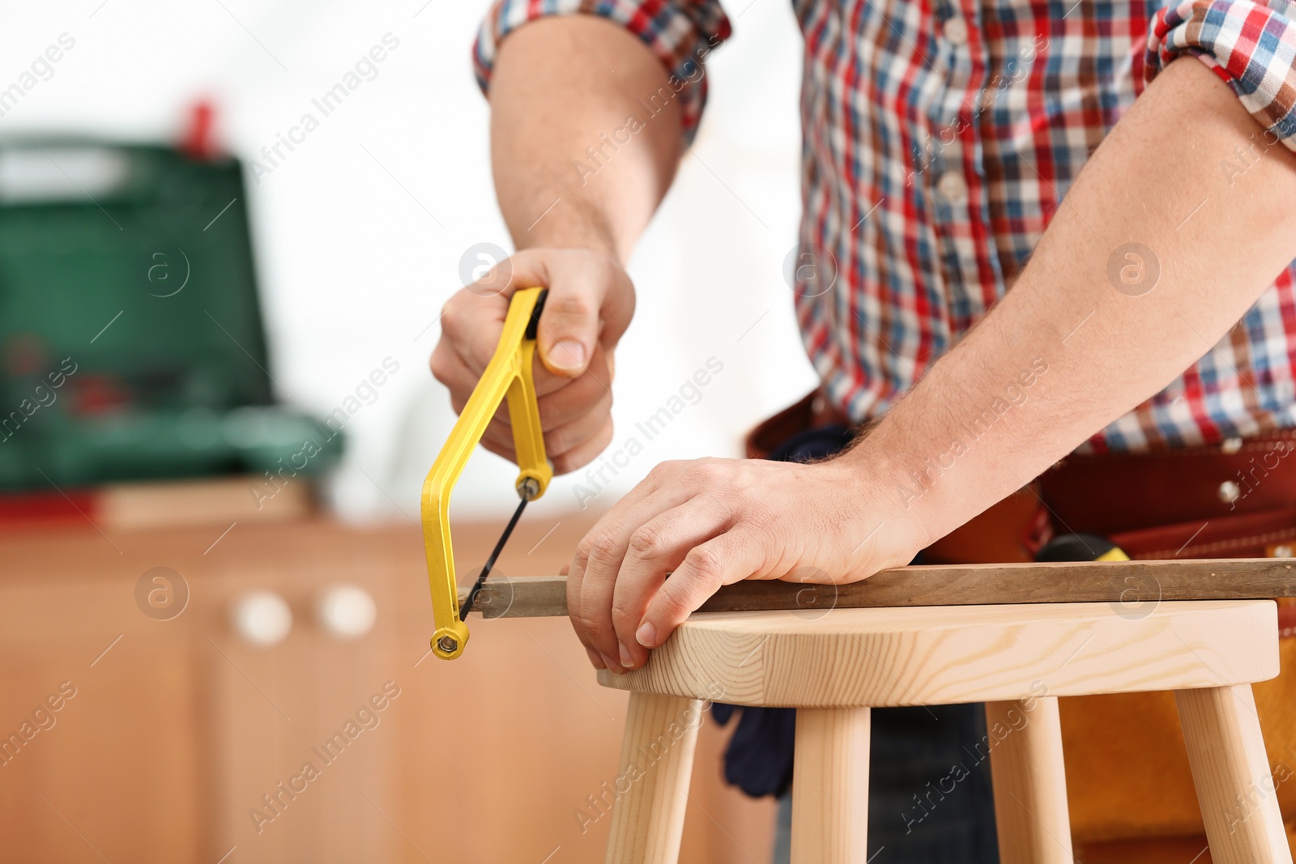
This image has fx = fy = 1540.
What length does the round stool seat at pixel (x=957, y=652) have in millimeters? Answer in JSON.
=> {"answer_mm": 330}
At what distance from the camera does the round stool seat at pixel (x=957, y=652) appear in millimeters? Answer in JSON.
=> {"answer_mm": 739}
